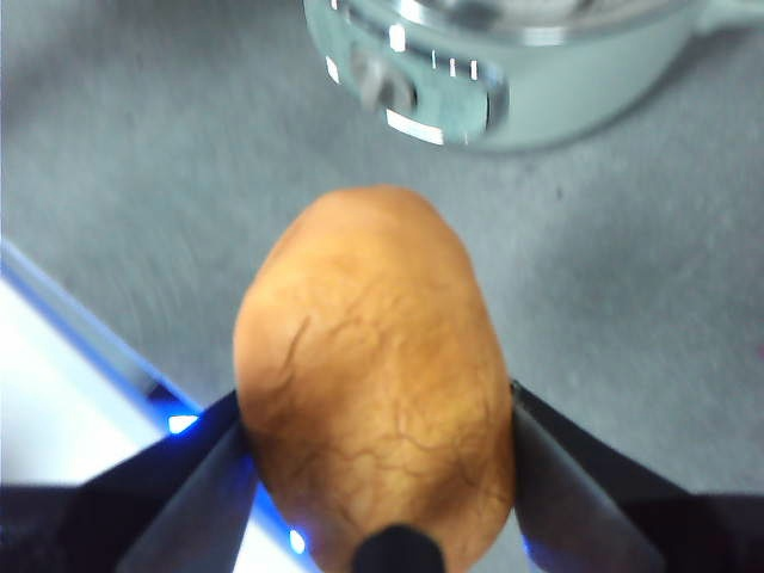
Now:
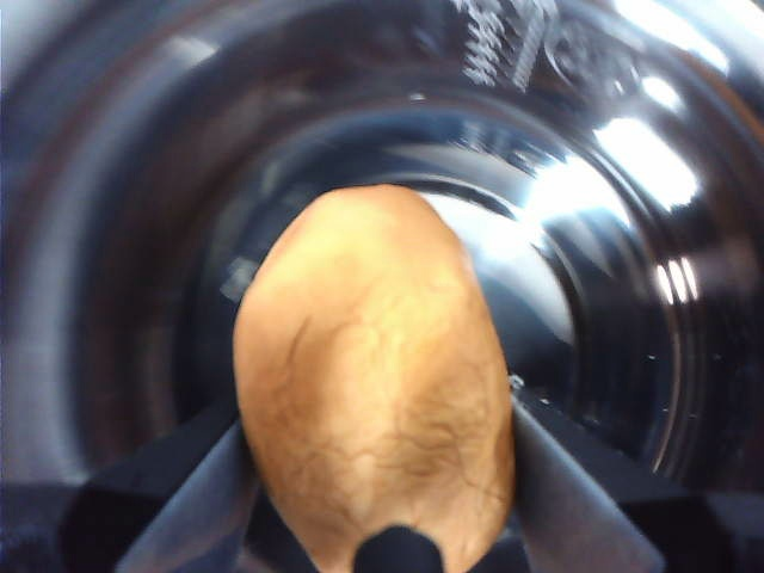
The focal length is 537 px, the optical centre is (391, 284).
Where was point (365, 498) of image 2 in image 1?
moved
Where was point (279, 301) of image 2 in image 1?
moved
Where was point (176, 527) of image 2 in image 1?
on the gripper
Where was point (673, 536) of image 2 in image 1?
on the gripper
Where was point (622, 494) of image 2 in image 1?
on the gripper
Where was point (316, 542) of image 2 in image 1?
moved
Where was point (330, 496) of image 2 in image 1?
moved
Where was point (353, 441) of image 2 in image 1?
moved
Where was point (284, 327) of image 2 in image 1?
moved
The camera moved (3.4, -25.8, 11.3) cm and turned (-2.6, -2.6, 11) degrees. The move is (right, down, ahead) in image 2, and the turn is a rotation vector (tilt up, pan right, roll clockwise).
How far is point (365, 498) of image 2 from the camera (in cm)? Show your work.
In image 1: it moved, so can't triangulate
Depth by eye ≈ 8.6 cm
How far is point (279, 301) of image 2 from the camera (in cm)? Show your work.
In image 1: it moved, so can't triangulate
Depth by eye ≈ 9.1 cm
